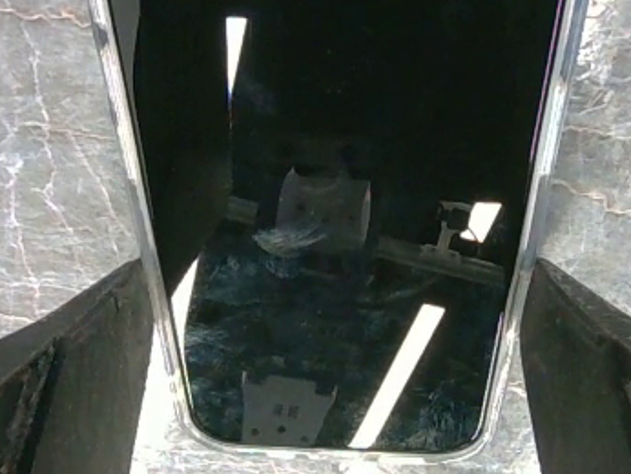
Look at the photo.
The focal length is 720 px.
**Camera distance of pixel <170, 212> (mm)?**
139

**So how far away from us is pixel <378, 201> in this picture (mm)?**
134

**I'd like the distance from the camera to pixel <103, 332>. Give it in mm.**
111

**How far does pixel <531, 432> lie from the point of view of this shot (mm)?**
183

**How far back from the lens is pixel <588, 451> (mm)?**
103

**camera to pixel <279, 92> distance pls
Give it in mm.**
122

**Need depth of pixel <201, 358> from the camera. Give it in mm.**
162

